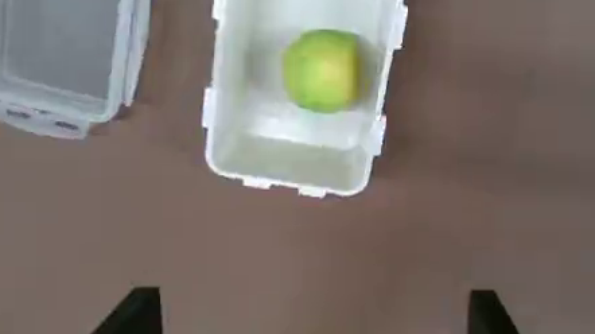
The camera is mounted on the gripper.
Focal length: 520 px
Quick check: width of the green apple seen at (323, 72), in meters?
0.074 meters.
